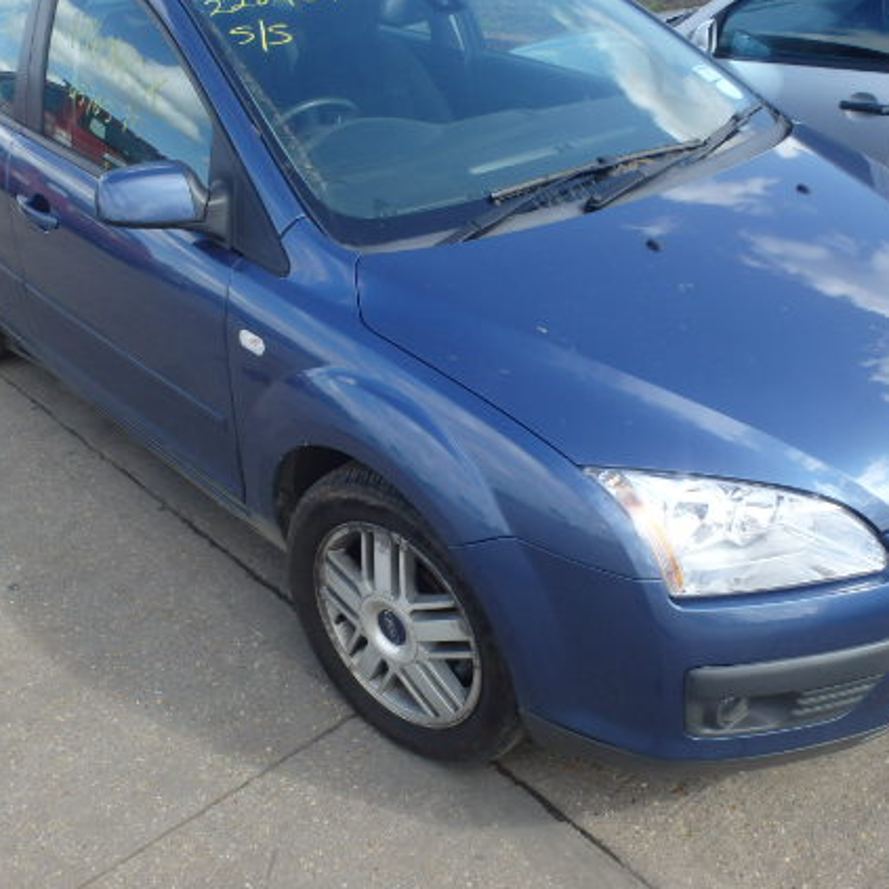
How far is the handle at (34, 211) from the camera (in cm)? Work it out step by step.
Edges: (21, 194), (52, 230)
True span ≈ 12.2 cm
Apparent span = sqrt((52 - 21)^2 + (230 - 194)^2) = 48 px
Focal length ≈ 1090 px
Distance = focal length * true span / apparent span = 1090 * 12.2 / 48 = 277.0 cm
